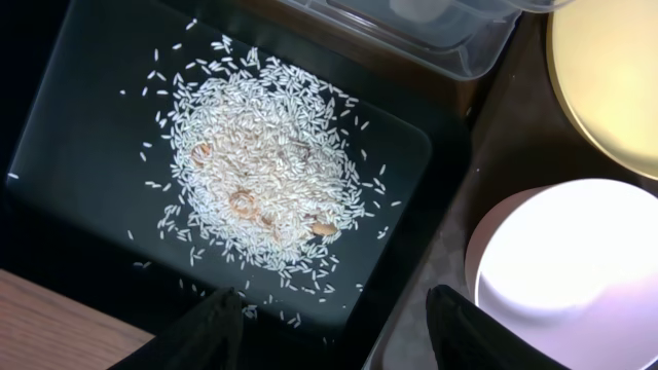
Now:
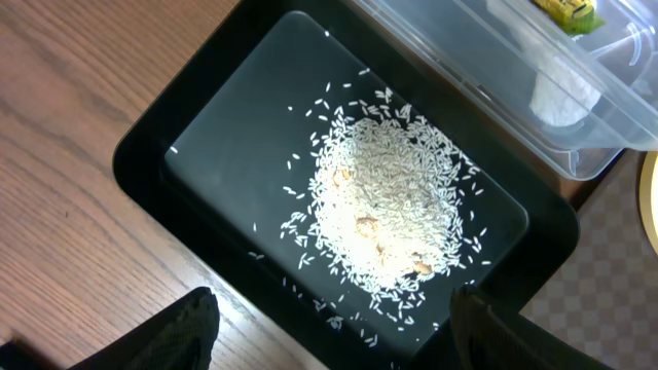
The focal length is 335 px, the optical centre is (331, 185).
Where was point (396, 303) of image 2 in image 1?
[308, 274]
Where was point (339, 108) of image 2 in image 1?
[177, 76]
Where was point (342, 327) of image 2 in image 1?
[259, 314]
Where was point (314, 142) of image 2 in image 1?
[161, 123]
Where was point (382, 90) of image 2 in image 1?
[219, 40]
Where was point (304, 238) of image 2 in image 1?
[187, 232]
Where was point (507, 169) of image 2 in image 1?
[381, 89]
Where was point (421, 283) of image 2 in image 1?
[328, 245]
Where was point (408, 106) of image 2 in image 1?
[254, 50]
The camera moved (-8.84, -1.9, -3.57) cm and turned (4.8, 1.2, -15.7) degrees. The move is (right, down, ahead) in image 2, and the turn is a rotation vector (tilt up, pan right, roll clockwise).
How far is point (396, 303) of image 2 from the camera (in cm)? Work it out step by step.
In image 1: (308, 274)
Lens distortion: small
Corrected for the turn = (308, 274) rotated by (-4.8, -1.2, 15.7) degrees = (273, 294)
Disparity in x = 273 - 396 = -123 px
Pixels from centre = 273 - 331 = -58 px
Depth = (focal length * move right - pixels from centre * move ahead) / disparity = (335 * (-8.84) - (-58) * (-3.57)) / (-123) = (-2961.4 - 207.06) / (-123) = -3168.46 / (-123) = 25.8 cm
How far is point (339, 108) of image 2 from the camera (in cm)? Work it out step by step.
In image 1: (177, 76)
Lens distortion: small
Corrected for the turn = (177, 76) rotated by (-4.8, -1.2, 15.7) degrees = (204, 68)
Disparity in x = 204 - 339 = -135 px
Pixels from centre = 204 - 331 = -127 px
Depth = (focal length * move right - pixels from centre * move ahead) / disparity = (335 * (-8.84) - (-127) * (-3.57)) / (-135) = (-2961.4 - 453.39) / (-135) = -3414.79 / (-135) = 25.3 cm
